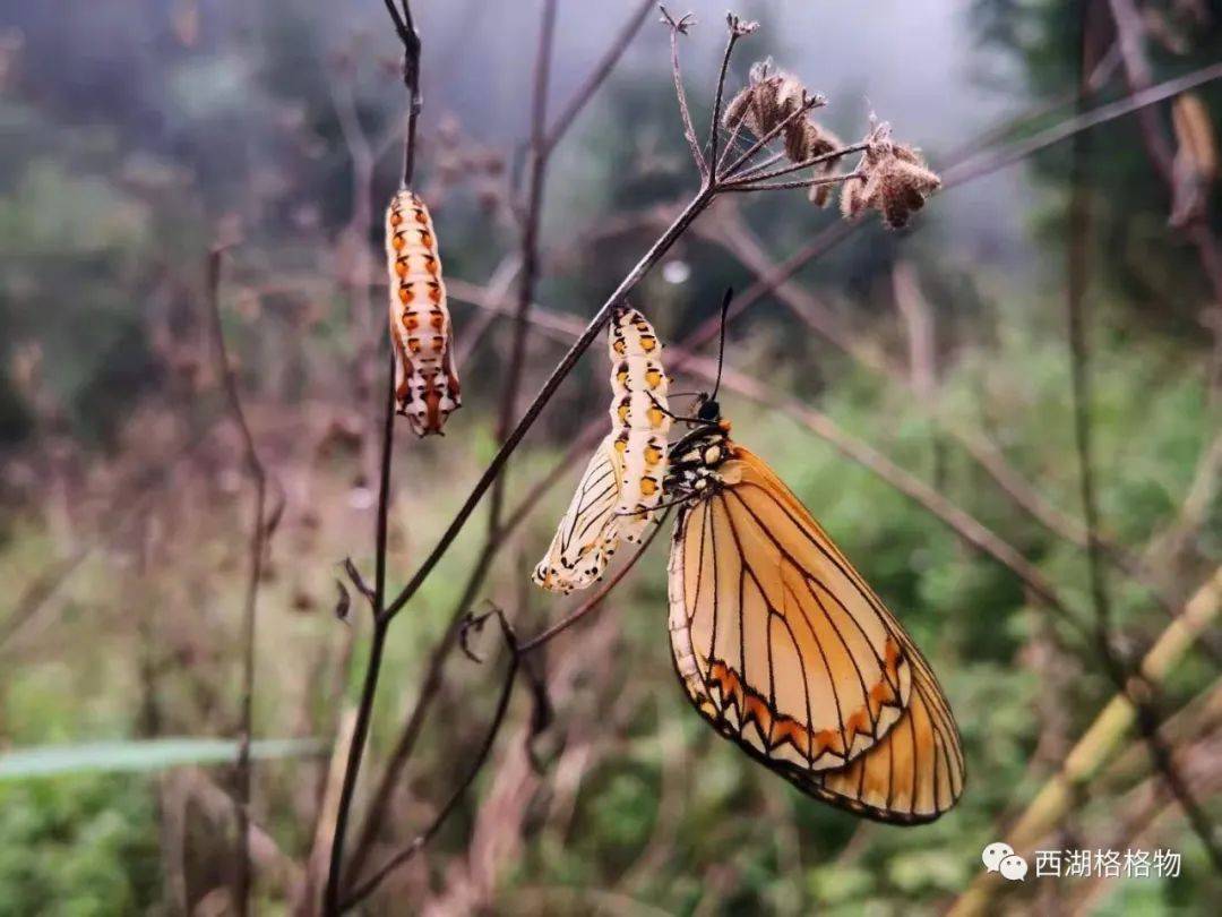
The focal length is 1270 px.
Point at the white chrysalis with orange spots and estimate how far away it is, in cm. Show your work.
Position in the image: (617, 463)
Endpoints: (578, 589), (652, 326)
Span in pixels = √((652 − 578)² + (589 − 326)²) = 273 px
Physical span ≈ 2.6 cm
Distance from the camera = focal length × physical span ÷ span in pixels = 1270 × 2.6 ÷ 273 = 12.1 cm
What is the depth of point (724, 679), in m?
0.168
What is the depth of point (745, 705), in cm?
16.9
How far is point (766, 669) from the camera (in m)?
0.173
